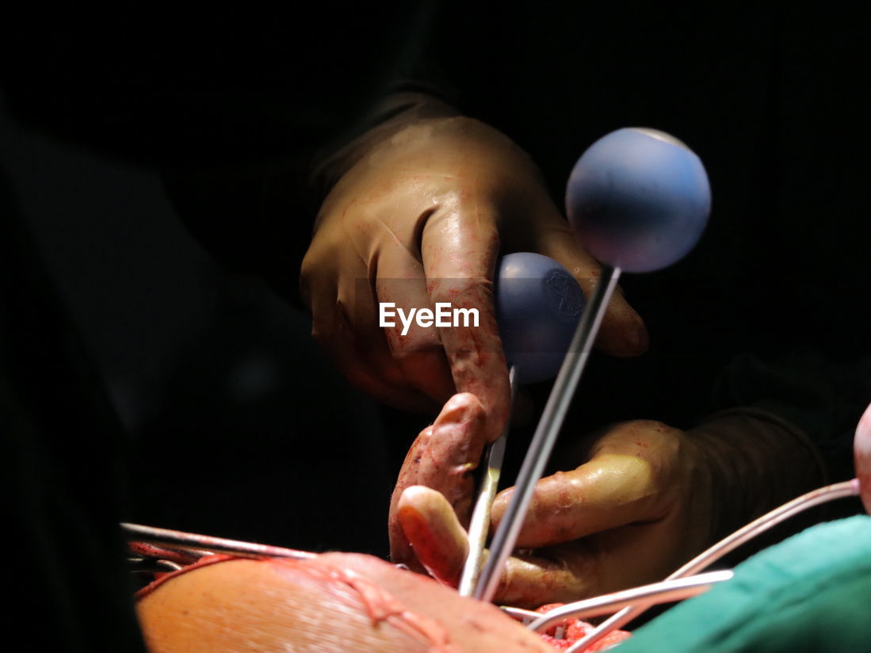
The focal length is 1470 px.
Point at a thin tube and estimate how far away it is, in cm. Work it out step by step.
Position in the image: (545, 437)
Edge pixels: (481, 598), (612, 269)
Span in pixels = √((612 - 481)² + (598 - 269)²) = 354 px
True span ≈ 13.7 cm
Depth = focal length · true span / span in pixels = 1470 · 13.7 / 354 = 56.9 cm
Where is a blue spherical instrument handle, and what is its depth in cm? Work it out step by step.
Position in the image: (536, 314)
Edge pixels: (533, 253), (539, 380)
Span in pixels = √((539 - 533)² + (380 - 253)²) = 127 px
True span ≈ 6.1 cm
Depth = focal length · true span / span in pixels = 1470 · 6.1 / 127 = 70.6 cm
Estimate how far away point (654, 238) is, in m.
0.584
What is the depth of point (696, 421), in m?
0.752
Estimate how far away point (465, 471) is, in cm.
66.5
